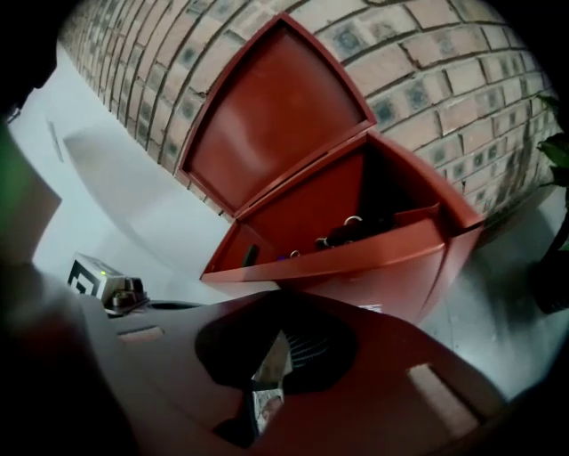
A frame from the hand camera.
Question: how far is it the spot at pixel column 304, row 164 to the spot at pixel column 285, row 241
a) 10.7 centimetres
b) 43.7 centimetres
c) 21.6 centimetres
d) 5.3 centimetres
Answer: c

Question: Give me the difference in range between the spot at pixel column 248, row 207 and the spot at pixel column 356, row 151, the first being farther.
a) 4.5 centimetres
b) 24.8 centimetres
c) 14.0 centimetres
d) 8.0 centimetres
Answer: c

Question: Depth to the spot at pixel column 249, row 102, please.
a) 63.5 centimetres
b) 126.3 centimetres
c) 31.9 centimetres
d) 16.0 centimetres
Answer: d

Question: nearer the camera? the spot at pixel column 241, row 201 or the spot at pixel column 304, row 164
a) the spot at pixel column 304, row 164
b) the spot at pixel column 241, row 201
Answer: a

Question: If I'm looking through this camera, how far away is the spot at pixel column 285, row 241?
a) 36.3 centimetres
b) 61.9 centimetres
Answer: a

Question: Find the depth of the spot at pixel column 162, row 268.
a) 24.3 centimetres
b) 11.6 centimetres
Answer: a

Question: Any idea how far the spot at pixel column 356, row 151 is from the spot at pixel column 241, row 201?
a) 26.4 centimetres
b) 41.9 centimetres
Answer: a

